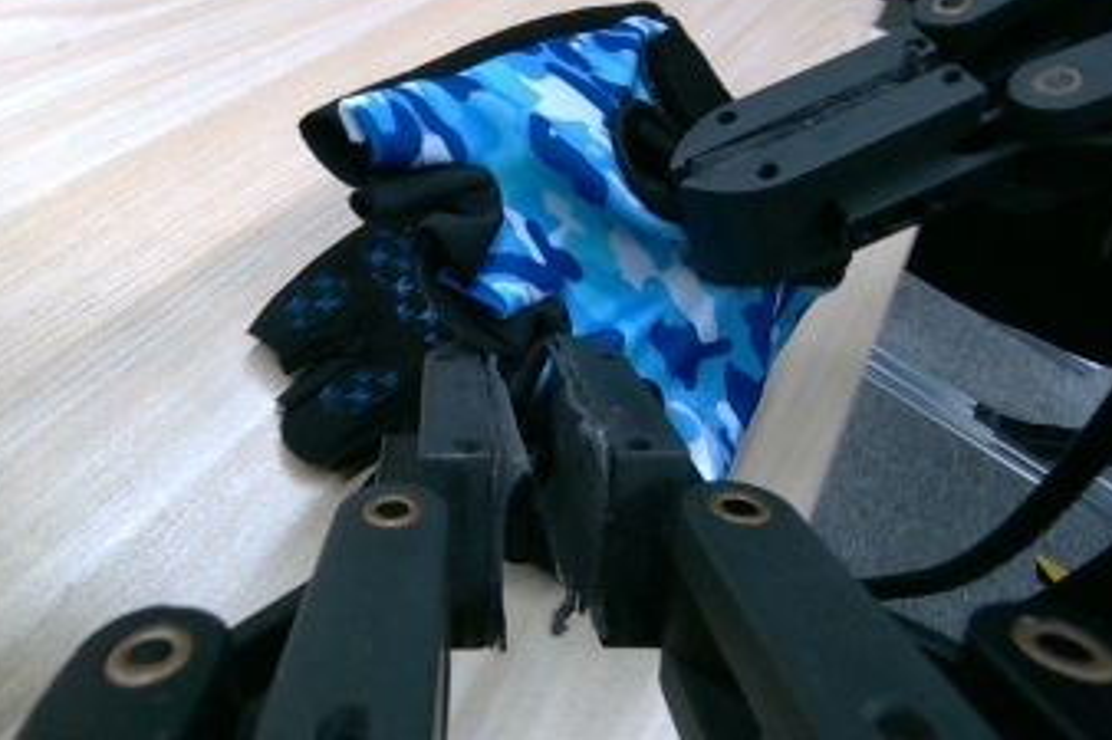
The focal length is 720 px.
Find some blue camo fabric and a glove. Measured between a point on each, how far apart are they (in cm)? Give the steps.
Blue camo fabric: at (514, 116), depth: about 11.3 cm
Glove: at (353, 320), depth: about 15.7 cm
Gap across the image: about 4.5 cm
Depth gap = 15.7 - 11.3 = 4.4 cm
Distance = sqrt(gap across the image^2 + depth gap^2) = sqrt(4.5^2 + 4.4^2) = 6.3 cm
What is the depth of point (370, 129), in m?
0.096
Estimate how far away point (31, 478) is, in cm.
13.1
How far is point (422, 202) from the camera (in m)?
0.095
